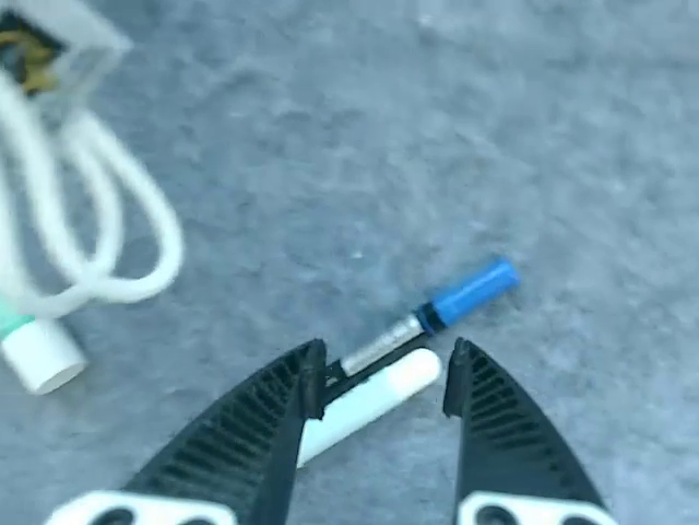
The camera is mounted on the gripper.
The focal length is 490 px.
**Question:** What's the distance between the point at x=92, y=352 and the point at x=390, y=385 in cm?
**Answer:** 11.6 centimetres

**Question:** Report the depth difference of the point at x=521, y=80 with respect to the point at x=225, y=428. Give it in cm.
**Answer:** 5.1 centimetres

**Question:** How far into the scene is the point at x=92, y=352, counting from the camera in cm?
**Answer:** 18.8 centimetres

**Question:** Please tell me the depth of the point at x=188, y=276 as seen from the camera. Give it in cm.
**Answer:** 17.6 centimetres

